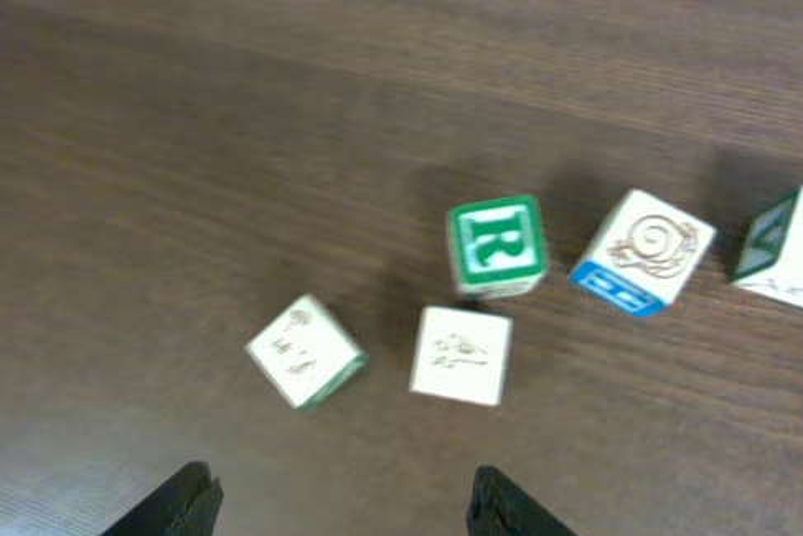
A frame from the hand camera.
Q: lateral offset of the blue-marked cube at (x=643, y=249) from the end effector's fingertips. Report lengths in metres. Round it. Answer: 0.10 right
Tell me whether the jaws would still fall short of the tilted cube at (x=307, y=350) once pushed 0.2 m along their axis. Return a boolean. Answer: false
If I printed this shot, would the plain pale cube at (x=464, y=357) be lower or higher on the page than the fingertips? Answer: higher
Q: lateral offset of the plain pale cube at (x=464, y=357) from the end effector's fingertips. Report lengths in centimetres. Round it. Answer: 4 right
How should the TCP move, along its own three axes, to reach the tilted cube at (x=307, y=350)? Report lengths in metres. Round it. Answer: 0.01 left, then 0.03 down, then 0.10 forward
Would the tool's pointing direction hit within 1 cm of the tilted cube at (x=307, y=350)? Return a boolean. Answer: false
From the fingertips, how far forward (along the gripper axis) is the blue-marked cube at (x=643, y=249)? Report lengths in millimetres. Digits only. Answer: 100
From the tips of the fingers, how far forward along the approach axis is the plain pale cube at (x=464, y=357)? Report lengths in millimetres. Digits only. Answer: 88
